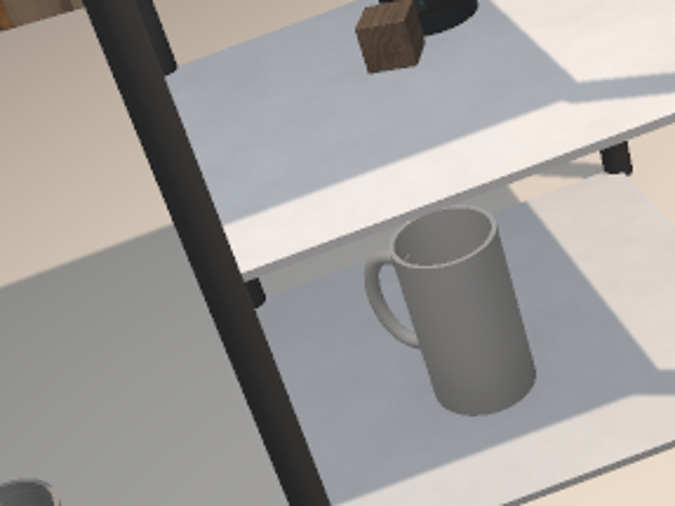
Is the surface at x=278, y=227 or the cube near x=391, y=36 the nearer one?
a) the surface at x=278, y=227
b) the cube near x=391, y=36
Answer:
a)
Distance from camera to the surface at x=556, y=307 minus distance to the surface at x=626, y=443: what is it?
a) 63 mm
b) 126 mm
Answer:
b)
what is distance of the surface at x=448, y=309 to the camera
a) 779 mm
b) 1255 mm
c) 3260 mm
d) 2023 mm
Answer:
a)
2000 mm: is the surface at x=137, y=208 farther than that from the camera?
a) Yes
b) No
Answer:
b)
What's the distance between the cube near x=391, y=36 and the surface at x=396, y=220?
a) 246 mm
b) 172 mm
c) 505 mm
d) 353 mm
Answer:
b)
